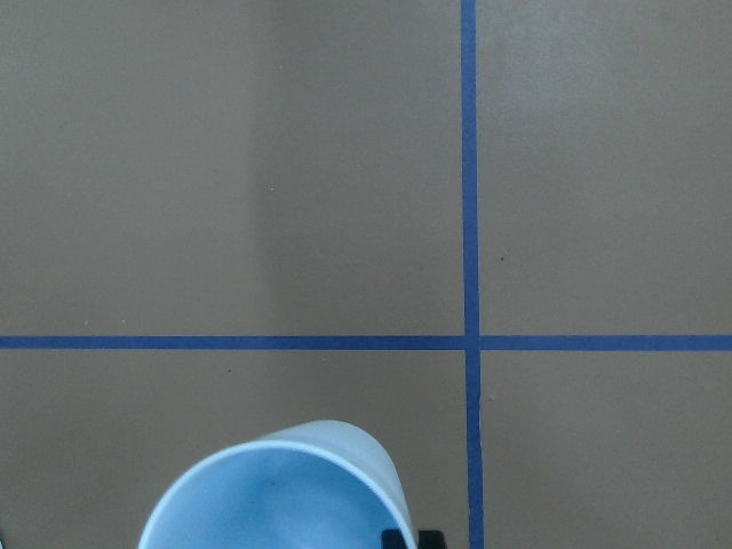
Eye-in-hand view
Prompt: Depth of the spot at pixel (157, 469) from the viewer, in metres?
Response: About 0.400m

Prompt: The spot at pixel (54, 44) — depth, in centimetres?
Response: About 42.1cm

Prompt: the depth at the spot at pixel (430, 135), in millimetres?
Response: About 369mm

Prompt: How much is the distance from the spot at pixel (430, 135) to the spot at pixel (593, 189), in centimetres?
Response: About 11.5cm

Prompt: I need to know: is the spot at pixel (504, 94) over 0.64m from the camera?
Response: No

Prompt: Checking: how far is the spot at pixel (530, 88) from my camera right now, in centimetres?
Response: About 35.9cm

